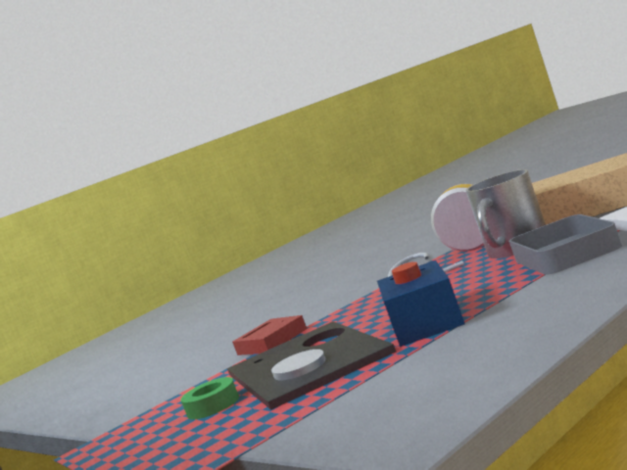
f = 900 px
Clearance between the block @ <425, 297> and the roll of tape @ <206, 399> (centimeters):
16.9 cm
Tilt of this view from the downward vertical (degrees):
82 degrees
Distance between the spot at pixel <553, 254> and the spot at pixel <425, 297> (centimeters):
15.8 cm
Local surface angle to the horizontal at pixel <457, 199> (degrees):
90 degrees
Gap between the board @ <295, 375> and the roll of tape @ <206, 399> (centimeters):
1.0 cm
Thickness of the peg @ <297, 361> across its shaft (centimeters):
5.4 cm
